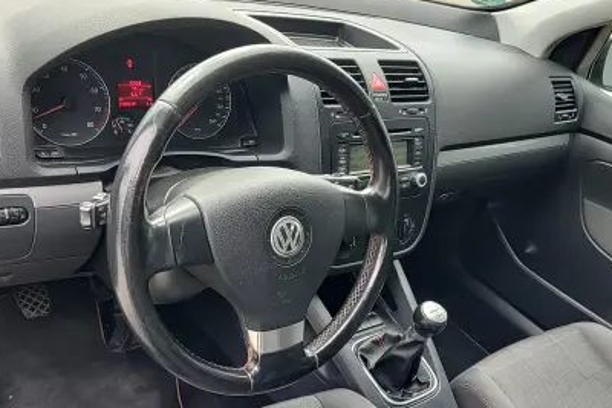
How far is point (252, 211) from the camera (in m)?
0.662
